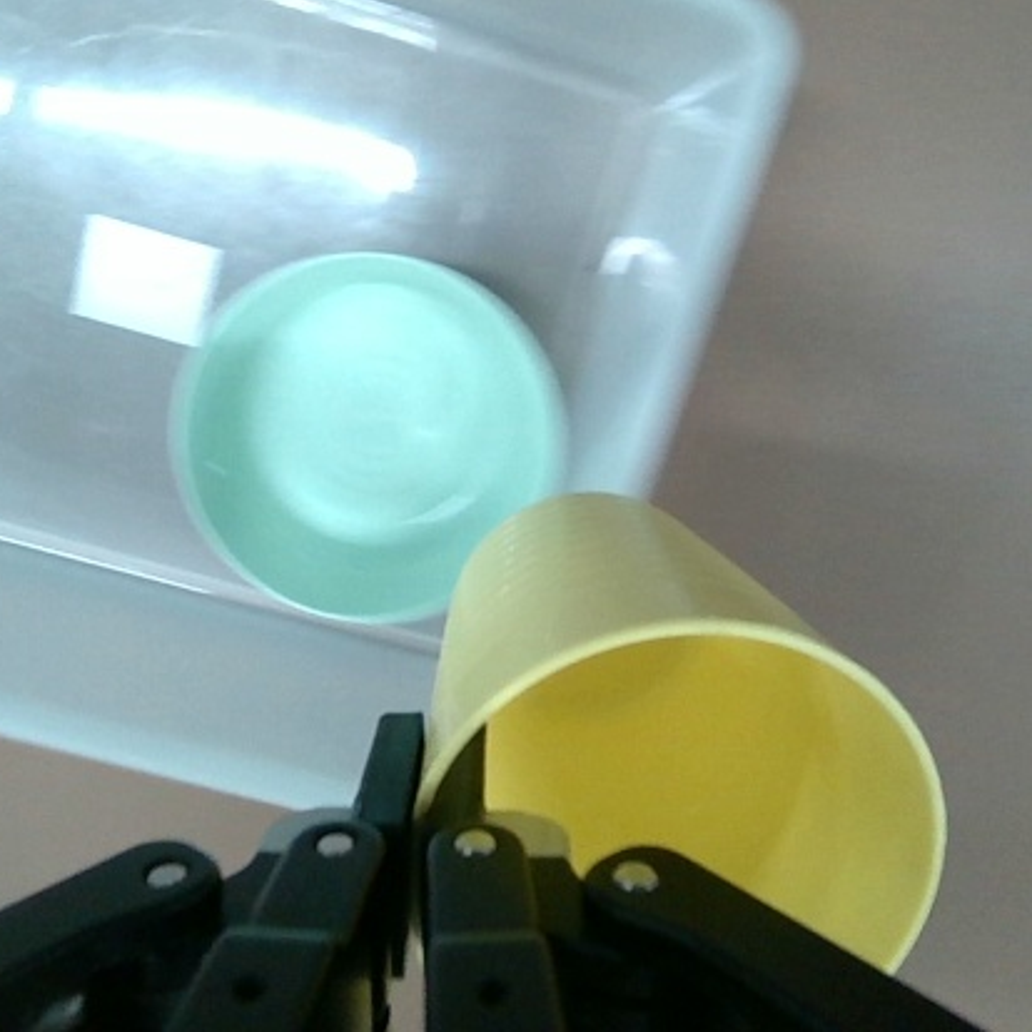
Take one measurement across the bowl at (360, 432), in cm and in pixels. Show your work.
Physical span: about 13.0 cm
Opposite edges: (230, 565), (489, 295)
Span in the image = sqrt((489 - 230)^2 + (565 - 295)^2) = 374 px
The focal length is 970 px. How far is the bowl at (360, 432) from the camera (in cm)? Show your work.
Depth = focal length * physical span / span in the image = 970 * 13.0 / 374 = 33.7 cm
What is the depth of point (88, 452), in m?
0.338
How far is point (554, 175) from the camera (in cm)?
32.4
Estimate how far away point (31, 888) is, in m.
0.374
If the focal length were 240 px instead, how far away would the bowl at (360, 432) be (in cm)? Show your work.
Depth = focal length * physical span / span in the image = 240 * 13.0 / 374 = 8.3 cm
